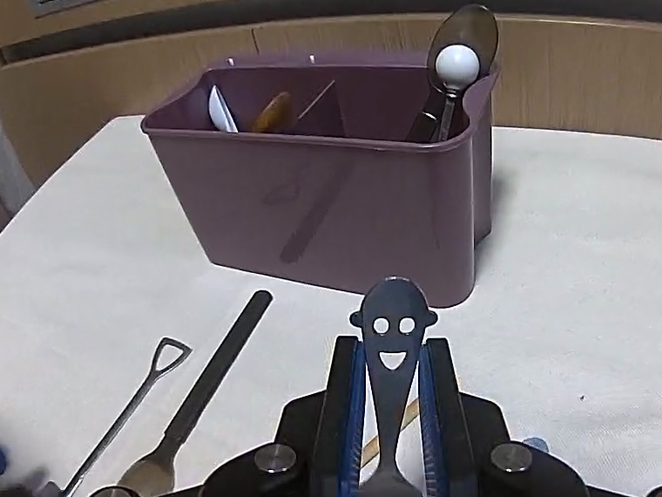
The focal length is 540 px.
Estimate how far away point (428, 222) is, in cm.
24.8
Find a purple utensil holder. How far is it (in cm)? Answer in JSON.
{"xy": [356, 208], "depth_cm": 25.7}
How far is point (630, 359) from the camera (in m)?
0.238
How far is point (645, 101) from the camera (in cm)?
36.6
